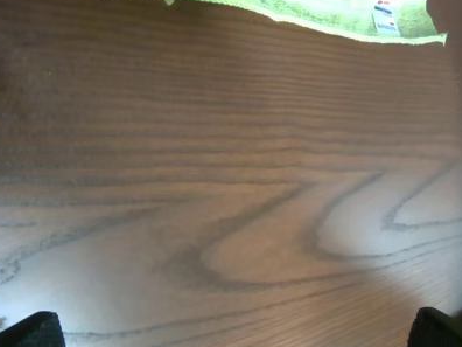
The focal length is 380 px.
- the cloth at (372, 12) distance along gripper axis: 213 mm.
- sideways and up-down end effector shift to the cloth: 97 mm to the right; 70 mm up.
